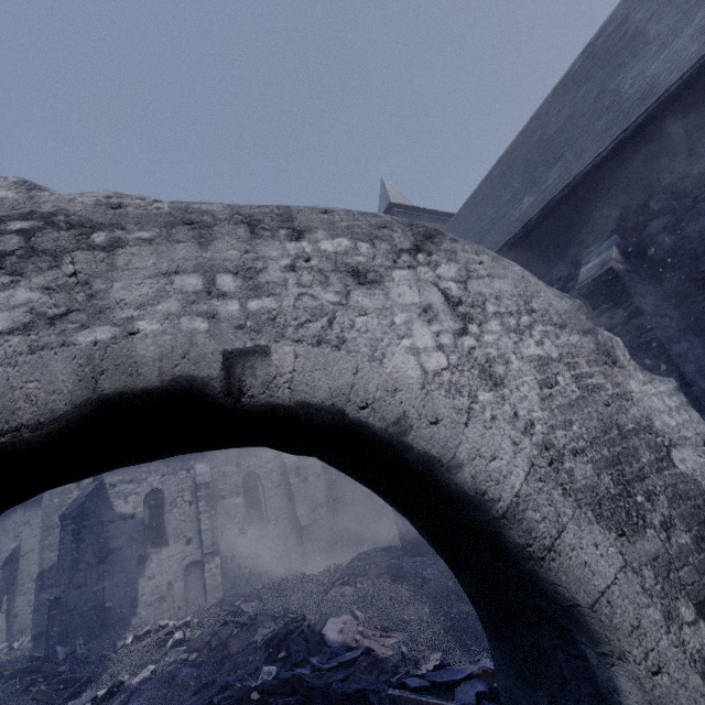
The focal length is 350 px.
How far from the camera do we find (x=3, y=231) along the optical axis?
1267 millimetres

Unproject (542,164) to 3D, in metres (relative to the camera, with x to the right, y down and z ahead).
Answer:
(5.10, -5.04, 9.45)

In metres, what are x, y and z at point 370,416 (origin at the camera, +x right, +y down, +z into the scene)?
(0.07, 0.24, 1.30)

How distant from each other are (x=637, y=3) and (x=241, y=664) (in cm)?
1736

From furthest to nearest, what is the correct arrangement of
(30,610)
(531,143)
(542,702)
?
(30,610), (531,143), (542,702)

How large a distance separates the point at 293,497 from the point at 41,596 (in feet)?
37.0

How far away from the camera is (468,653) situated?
499cm

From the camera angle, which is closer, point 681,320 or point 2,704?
point 681,320

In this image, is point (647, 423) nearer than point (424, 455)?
No

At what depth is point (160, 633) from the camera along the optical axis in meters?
10.3

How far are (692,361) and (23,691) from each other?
55.0ft

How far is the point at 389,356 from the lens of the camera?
56.8 inches

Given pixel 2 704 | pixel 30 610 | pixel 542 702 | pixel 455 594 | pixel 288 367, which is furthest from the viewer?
pixel 30 610

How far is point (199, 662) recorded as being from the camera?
7066 mm

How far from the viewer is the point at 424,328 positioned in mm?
1574

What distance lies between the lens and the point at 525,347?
1.68m

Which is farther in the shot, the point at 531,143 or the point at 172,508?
the point at 172,508

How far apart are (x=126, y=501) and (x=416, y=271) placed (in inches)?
750

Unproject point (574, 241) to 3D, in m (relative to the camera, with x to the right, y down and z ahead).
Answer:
(4.74, -2.37, 7.53)

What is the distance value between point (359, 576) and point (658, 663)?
35.3 ft

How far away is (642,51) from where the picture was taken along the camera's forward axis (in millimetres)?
7398

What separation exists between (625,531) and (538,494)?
372 mm

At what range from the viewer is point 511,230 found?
9.09m
